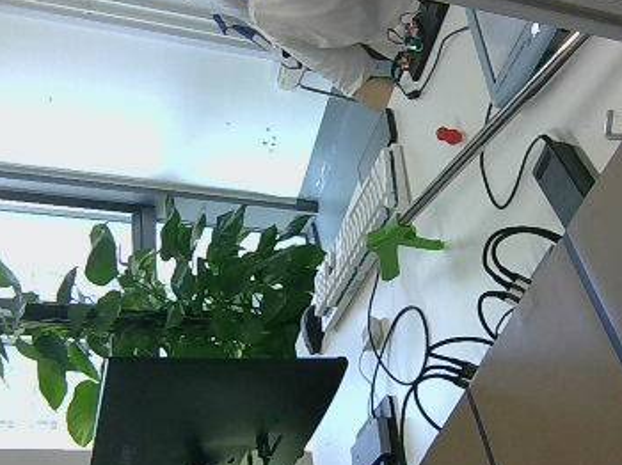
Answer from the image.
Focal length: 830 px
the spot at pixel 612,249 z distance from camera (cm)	68
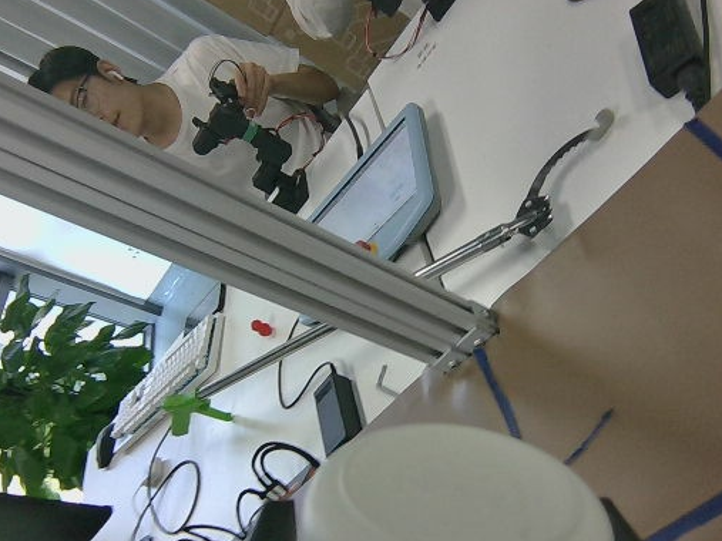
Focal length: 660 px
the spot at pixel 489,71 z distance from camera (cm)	86
